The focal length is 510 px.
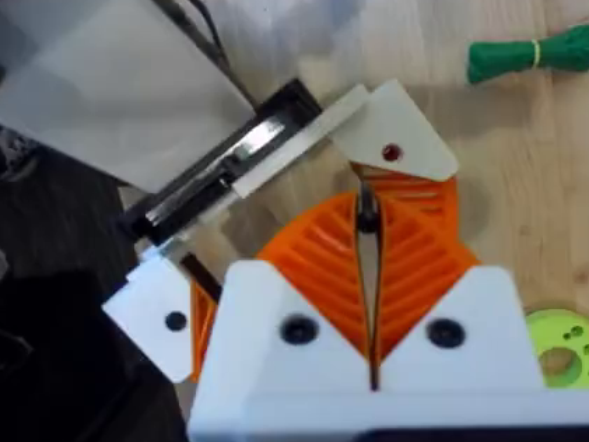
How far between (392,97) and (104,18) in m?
0.124

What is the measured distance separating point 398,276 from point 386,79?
0.263 m

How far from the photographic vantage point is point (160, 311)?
0.843 ft

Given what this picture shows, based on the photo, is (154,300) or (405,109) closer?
(405,109)

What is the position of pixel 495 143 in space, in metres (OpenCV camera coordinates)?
(0.160, -0.062, 0.388)

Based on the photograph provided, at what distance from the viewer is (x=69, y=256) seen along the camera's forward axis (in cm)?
139.1

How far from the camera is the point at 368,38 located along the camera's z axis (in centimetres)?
38.7

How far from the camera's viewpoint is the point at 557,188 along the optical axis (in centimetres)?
38.8

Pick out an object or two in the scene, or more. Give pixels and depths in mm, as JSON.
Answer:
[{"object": "green vegetable", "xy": [542, 53], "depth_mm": 348}]

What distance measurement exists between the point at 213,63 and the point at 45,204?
1.315m

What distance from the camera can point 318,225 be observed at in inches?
7.17

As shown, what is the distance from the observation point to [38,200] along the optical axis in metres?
1.365

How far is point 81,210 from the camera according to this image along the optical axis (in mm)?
1354

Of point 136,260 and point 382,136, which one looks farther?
point 136,260

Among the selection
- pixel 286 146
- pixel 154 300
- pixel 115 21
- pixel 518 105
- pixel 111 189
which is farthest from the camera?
pixel 111 189

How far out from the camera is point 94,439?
34.3 centimetres

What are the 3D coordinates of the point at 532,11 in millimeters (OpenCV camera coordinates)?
(179, -158, 362)

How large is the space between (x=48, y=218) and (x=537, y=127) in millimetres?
1279
